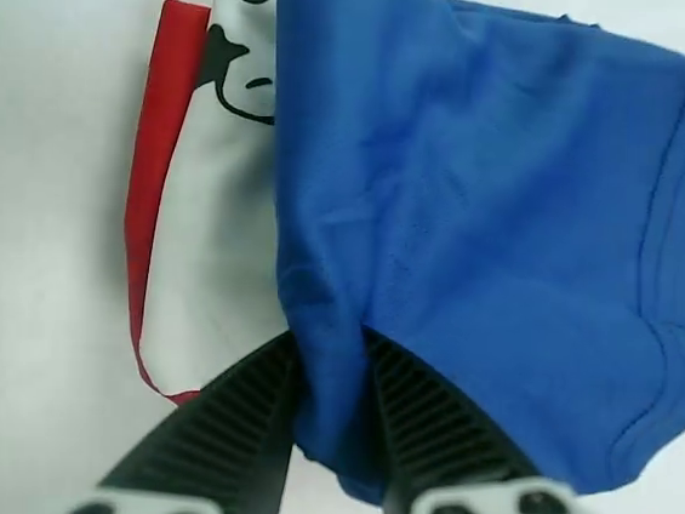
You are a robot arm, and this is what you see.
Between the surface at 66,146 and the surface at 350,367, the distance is 0.180 meters.
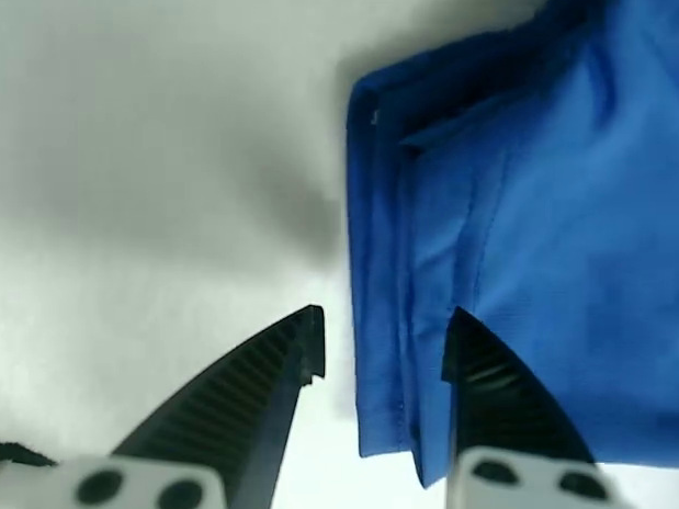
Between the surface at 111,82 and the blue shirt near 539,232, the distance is 0.112 meters.
